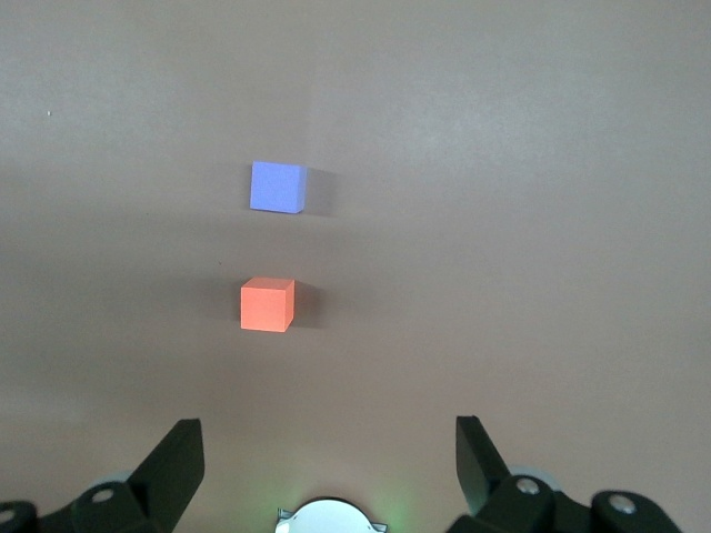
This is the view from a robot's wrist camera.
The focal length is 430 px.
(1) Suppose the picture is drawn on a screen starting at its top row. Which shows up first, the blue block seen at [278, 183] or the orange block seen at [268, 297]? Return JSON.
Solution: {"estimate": "the blue block"}
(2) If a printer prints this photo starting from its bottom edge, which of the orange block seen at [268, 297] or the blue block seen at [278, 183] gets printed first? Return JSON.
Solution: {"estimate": "the orange block"}
